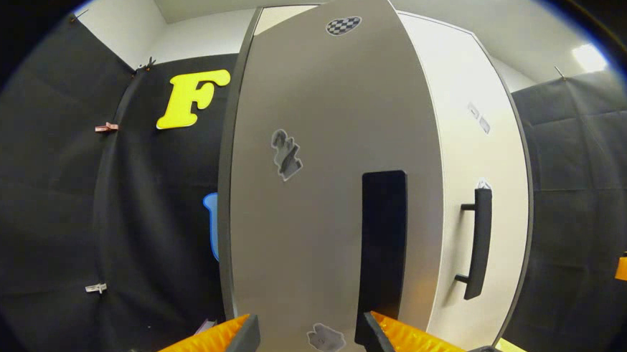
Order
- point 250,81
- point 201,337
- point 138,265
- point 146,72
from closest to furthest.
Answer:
point 201,337 → point 250,81 → point 138,265 → point 146,72

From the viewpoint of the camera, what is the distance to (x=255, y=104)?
0.307m

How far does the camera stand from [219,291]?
0.720 metres

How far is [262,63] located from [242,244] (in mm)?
311

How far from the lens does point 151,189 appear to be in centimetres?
73.9

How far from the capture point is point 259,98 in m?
0.305

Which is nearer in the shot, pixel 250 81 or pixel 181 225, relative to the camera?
pixel 250 81

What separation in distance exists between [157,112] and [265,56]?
2.528 feet

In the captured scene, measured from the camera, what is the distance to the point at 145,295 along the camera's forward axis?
628 mm

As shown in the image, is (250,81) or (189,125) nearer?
(250,81)

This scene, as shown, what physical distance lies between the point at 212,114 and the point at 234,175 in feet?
2.292

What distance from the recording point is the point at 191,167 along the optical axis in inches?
31.40

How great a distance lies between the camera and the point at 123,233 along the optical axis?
659 millimetres

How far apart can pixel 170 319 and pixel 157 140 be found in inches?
33.66

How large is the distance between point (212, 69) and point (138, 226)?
2.766ft

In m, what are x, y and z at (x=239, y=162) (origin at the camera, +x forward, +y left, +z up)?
(0.299, 0.099, 0.023)

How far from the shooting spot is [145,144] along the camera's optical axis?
764 millimetres

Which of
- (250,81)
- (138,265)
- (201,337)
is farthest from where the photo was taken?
(138,265)

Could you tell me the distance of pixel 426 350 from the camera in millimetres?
70

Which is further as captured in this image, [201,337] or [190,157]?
[190,157]

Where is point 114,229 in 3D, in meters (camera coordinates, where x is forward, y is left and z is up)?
(0.646, 0.811, -0.203)

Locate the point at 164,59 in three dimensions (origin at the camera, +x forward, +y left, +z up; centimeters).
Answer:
(86.1, 75.4, 73.8)
